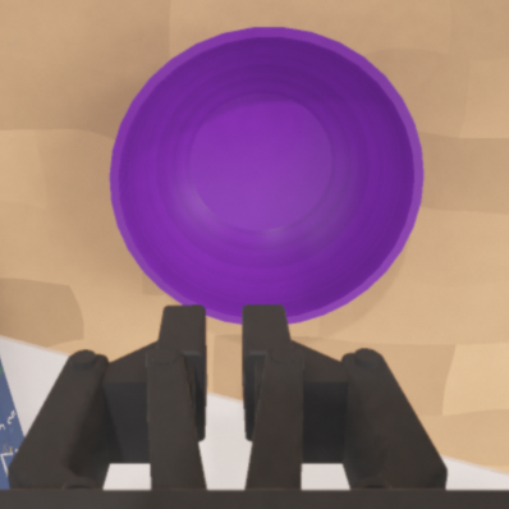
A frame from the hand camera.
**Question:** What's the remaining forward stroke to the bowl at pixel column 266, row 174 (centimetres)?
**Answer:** around 9.9 cm

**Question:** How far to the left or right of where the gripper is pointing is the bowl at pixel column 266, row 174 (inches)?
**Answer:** 0.6 in to the right

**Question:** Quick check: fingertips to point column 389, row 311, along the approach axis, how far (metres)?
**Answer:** around 0.101 m

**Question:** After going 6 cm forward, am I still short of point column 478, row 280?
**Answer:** yep

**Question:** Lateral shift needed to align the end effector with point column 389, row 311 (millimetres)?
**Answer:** 69 mm to the right

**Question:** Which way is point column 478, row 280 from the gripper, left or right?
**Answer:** right

